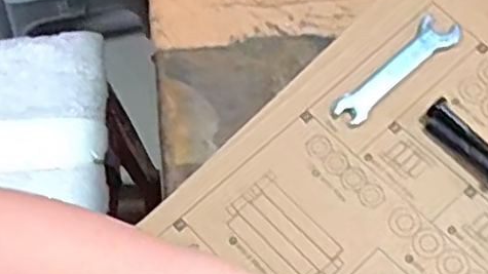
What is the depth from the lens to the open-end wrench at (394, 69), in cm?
47.1
